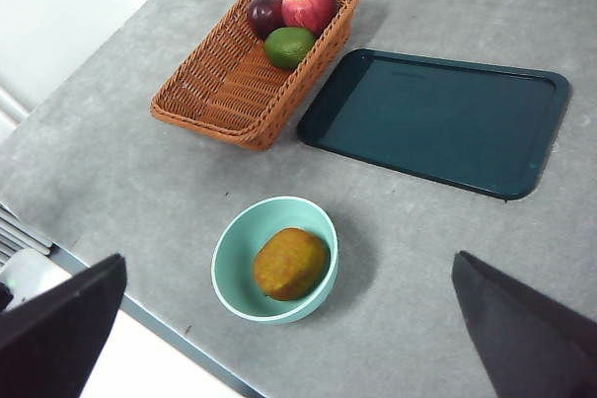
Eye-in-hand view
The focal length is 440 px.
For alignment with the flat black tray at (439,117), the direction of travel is right.
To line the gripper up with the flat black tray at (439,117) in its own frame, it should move 16.6 cm to the right and 6.2 cm down.
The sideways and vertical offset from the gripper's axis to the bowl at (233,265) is 5.5 cm to the left and 18.1 cm down.
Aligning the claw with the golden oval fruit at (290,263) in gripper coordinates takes 0.1 cm to the right and 16.1 cm down.
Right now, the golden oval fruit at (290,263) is 28.7 cm from the gripper tips.
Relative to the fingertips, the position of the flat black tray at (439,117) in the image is higher.
